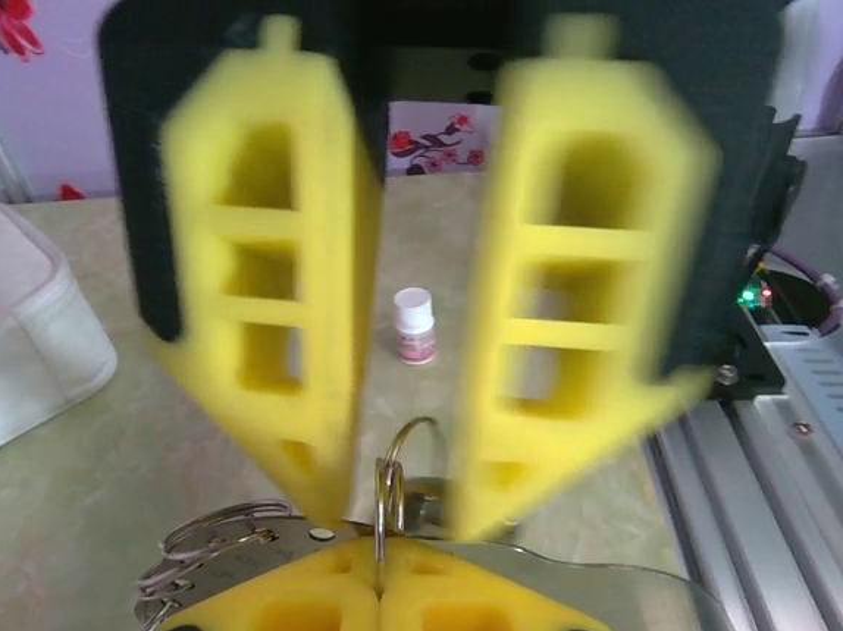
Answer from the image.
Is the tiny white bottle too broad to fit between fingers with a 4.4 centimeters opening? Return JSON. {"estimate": false}
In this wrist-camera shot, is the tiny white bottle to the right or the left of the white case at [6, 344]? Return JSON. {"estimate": "right"}
